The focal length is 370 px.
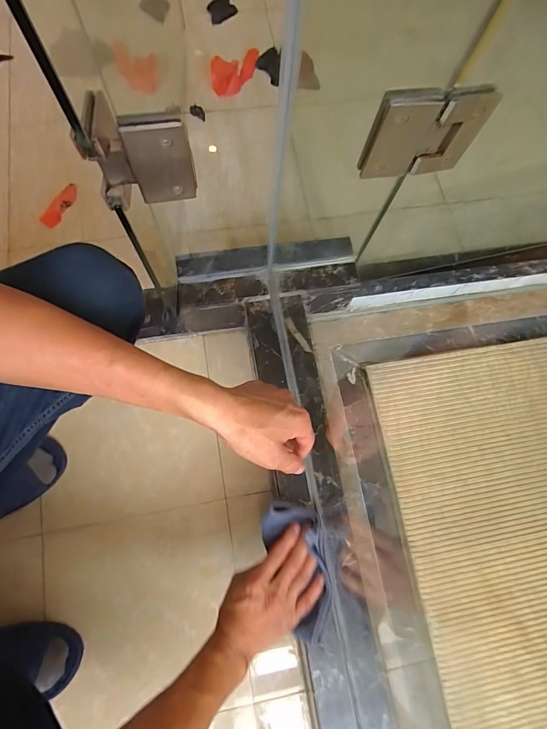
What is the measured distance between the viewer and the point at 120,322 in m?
0.409

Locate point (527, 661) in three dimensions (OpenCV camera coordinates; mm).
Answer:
(397, 465, 579)

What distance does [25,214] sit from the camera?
0.733 meters

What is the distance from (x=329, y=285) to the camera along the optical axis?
0.598 meters

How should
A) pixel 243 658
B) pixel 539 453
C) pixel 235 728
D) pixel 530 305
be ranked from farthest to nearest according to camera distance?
pixel 530 305
pixel 539 453
pixel 235 728
pixel 243 658

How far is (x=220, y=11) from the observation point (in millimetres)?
927

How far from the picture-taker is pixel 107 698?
0.549m

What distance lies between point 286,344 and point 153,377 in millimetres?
277

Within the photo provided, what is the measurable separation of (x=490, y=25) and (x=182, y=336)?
0.561 metres

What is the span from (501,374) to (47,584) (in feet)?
2.810

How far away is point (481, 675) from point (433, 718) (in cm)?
9.8

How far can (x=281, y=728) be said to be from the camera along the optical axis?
554 millimetres

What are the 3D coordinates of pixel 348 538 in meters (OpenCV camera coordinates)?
(0.102, 0.238, 0.506)

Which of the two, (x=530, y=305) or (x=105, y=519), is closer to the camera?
(x=105, y=519)

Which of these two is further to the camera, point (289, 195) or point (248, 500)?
point (289, 195)

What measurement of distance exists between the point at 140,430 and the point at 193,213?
43.1 cm

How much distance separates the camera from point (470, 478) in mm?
641

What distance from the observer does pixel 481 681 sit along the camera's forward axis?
1.866 ft

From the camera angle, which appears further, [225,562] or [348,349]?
[348,349]

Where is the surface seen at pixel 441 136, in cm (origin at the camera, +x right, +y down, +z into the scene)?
(17.3, -23.6, 38.3)

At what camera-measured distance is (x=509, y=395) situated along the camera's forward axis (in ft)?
2.256

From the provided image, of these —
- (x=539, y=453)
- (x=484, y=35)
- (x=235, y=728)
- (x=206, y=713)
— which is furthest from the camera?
(x=539, y=453)

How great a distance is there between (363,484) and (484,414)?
0.257m
